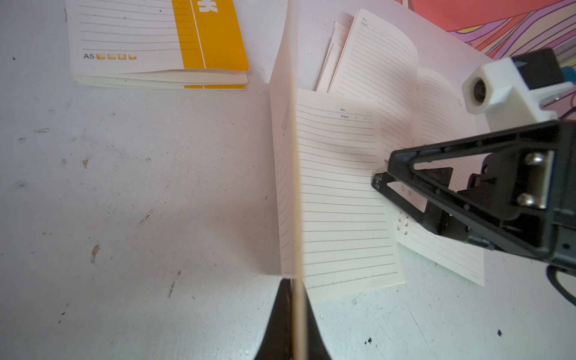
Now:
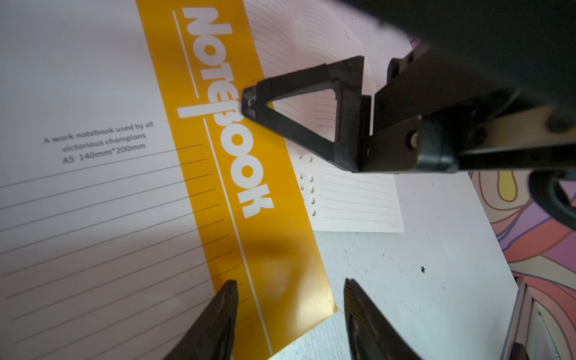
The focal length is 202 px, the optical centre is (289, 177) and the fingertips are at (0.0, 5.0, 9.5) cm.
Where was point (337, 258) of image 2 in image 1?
[415, 275]
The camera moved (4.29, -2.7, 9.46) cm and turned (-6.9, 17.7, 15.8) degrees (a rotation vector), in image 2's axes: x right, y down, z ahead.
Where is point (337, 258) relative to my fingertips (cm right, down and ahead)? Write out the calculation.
Match in image 1: (415, 275)
Lens distortion: small
Corrected for the turn = (415, 275) rotated by (6.9, -17.7, -15.8) degrees = (352, 212)
Parallax in y = 212 - 258 = -46 px
Pixels from centre = 212 - 177 = 35 px
Depth = (focal length * move down - pixels from centre * move ahead) / parallax = (202 * (-2.7) - 35 * 9.46) / (-46) = (-545.4 - 331.1) / (-46) = -876.5 / (-46) = 19.1 cm
Right of the camera: about 4.6 cm
Down from the camera: about 7.2 cm
Offset = (right, down, depth) - fingertips = (4.6, 7.2, 19.1) - (0.0, 5.0, 9.5) = (4.6, 2.2, 9.6) cm
Would the fingertips close on that exact spot? no
